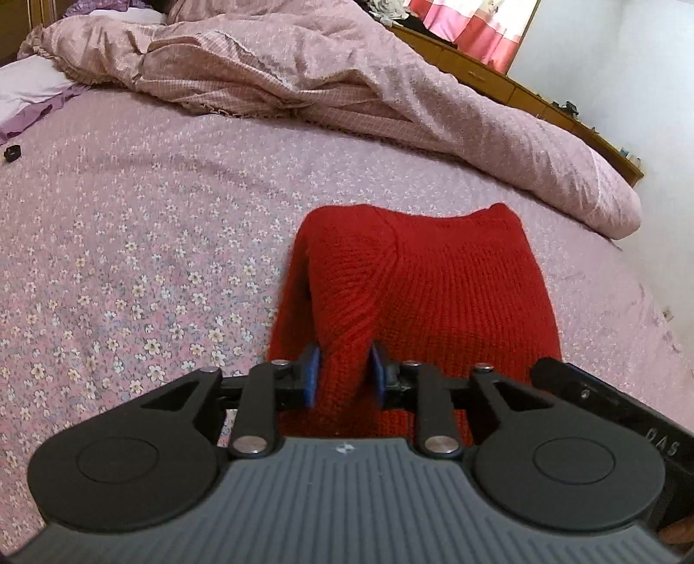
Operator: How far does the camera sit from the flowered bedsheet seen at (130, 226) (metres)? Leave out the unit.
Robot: 0.250
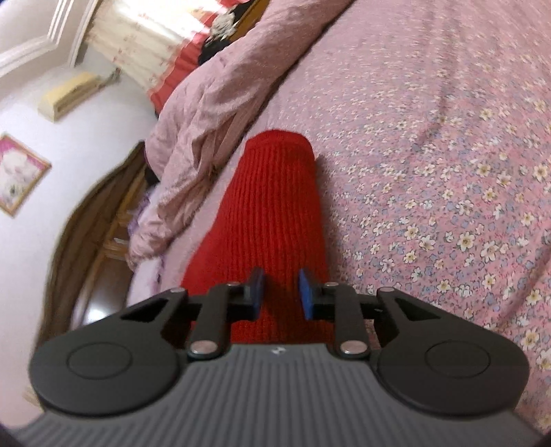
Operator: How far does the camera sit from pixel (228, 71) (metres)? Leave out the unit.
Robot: 0.636
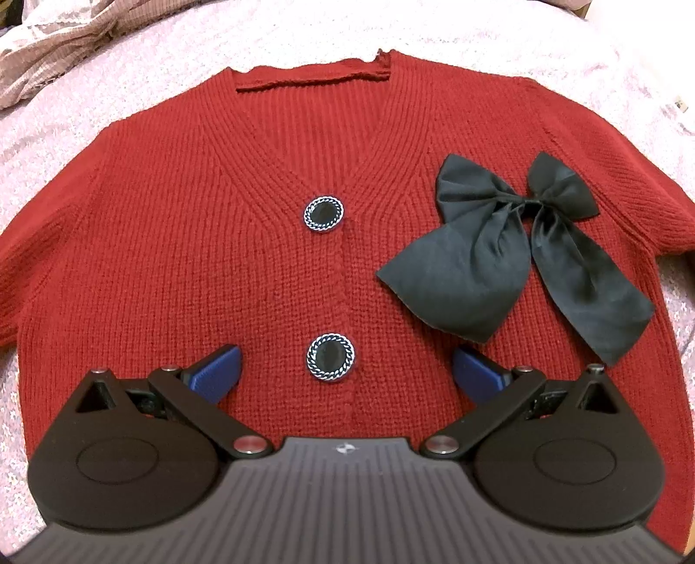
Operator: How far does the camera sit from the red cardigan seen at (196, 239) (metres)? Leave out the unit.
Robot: 0.163
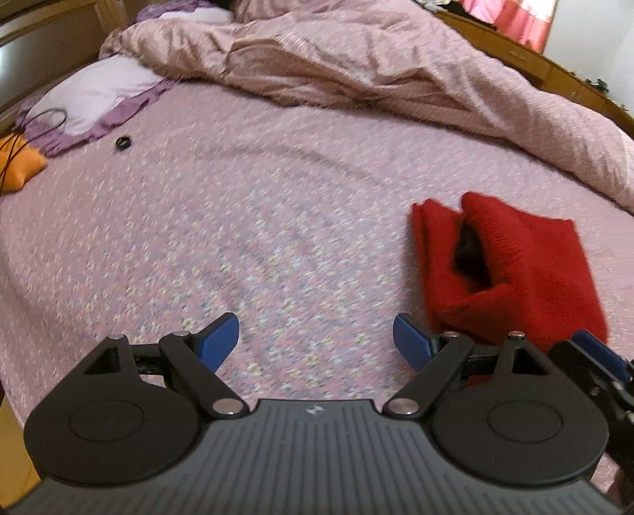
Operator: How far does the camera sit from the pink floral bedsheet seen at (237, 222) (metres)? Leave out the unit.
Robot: 0.320
